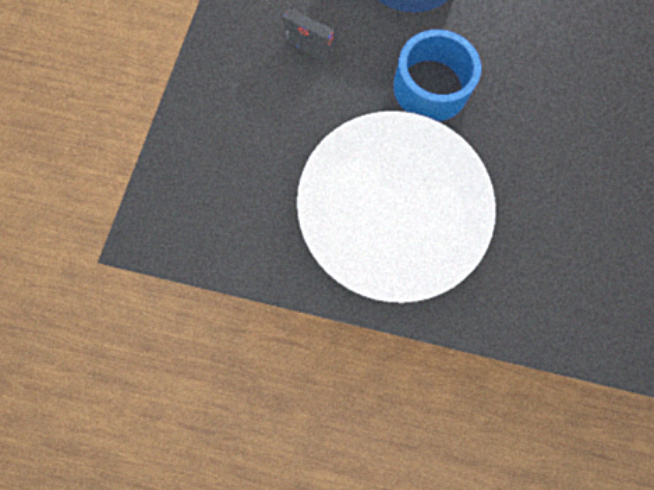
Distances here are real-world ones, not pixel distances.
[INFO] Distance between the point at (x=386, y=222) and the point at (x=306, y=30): 24 cm
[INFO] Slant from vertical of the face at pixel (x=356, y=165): 90°
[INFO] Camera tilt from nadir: 11°
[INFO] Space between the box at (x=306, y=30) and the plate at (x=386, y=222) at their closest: 9 cm
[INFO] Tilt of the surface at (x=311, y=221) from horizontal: 43°
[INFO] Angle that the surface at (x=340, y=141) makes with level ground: 43°
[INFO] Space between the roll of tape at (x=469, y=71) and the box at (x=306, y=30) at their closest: 8 cm
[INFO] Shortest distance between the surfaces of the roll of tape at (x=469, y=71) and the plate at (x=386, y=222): 1 cm
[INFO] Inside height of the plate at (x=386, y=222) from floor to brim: 2 cm
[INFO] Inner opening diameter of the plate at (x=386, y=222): 21 cm
